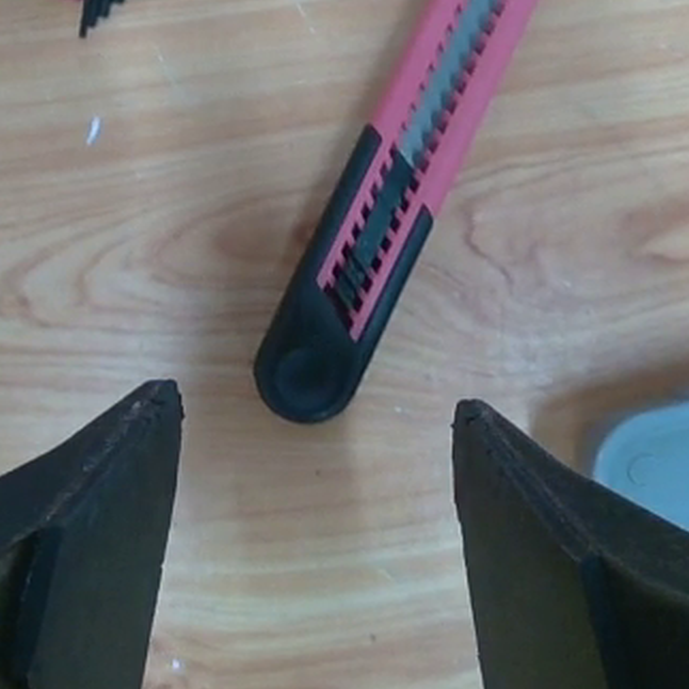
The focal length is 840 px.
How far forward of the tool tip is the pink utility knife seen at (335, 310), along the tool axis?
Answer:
4 centimetres ahead.
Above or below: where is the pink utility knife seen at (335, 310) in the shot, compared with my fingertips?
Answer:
The pink utility knife seen at (335, 310) appears above the fingertips in the shot.
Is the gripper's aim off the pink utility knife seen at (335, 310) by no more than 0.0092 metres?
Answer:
no
